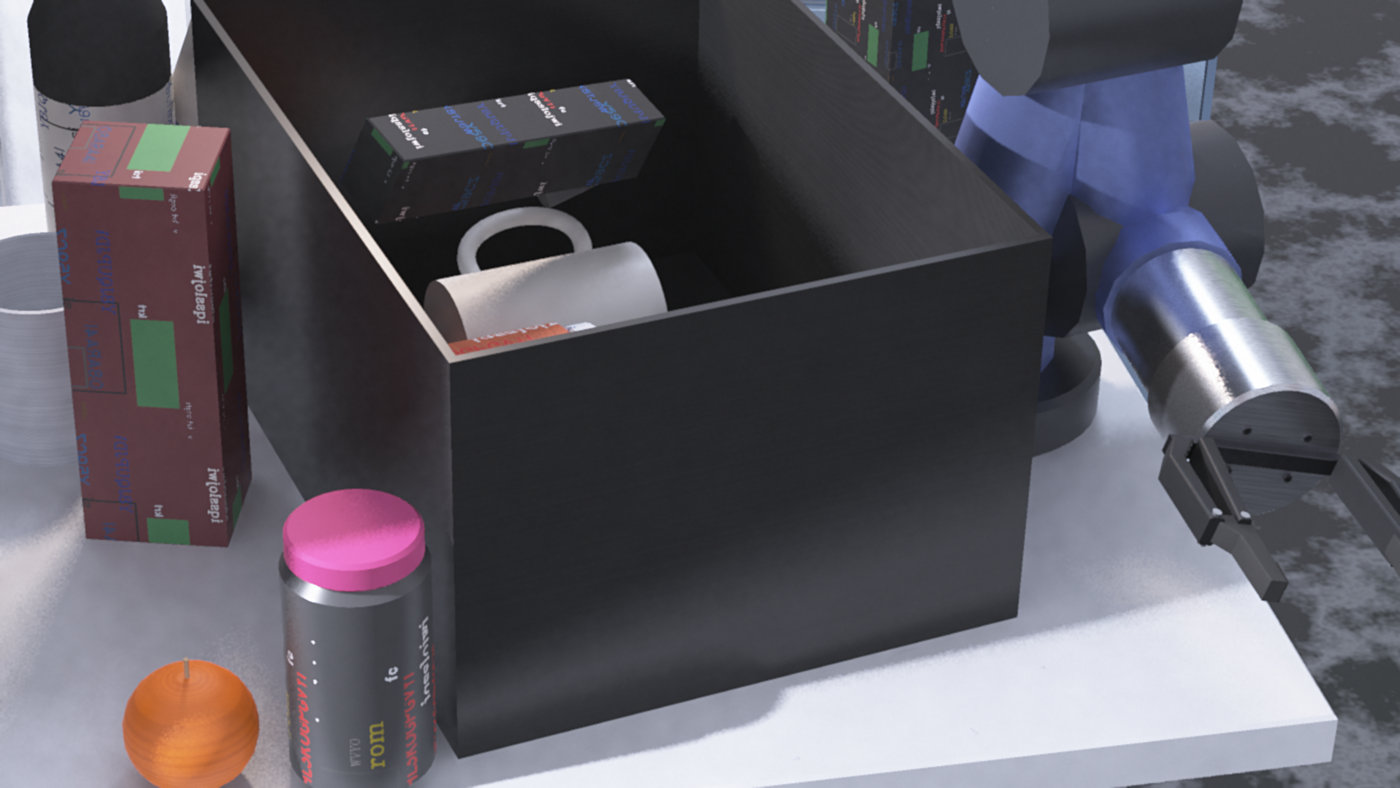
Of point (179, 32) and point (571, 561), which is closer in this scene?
point (571, 561)

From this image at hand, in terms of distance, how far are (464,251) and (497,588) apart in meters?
0.34

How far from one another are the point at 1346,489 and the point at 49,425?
67.4 centimetres

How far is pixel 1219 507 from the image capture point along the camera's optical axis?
1507 millimetres

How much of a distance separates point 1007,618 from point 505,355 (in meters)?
0.34

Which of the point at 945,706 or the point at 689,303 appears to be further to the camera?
the point at 689,303

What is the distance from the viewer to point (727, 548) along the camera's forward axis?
1.52 metres

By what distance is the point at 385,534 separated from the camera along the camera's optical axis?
1.44 m

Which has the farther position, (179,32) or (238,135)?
(179,32)

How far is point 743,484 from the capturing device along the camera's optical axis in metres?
1.50

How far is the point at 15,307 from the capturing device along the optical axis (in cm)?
175.5

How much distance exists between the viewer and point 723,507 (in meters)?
1.51

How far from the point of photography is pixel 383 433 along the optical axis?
5.001 ft

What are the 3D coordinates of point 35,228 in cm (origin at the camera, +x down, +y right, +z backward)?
(-10.0, -40.0, -193.6)

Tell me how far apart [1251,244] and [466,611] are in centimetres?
48.7

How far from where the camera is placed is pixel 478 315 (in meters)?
1.71

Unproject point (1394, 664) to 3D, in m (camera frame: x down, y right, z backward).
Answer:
(0.219, 0.562, -2.603)
